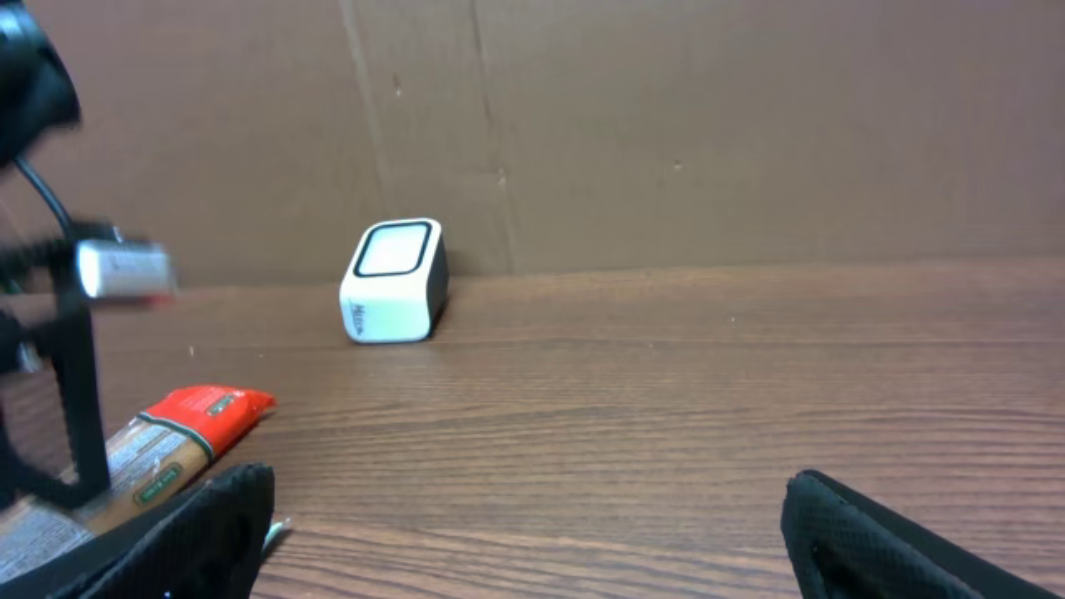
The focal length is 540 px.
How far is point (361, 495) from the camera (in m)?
0.360
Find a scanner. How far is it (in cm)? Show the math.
Location: (395, 280)
Opposite edges: (343, 281), (448, 281)
Size in the image = 448 - 343 = 105 px
Physical size ≈ 10.7 cm
Depth = focal length × physical size / size in the image = 540 × 10.7 / 105 = 55.0 cm
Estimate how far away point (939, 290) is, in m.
0.506
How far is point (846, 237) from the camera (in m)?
0.577
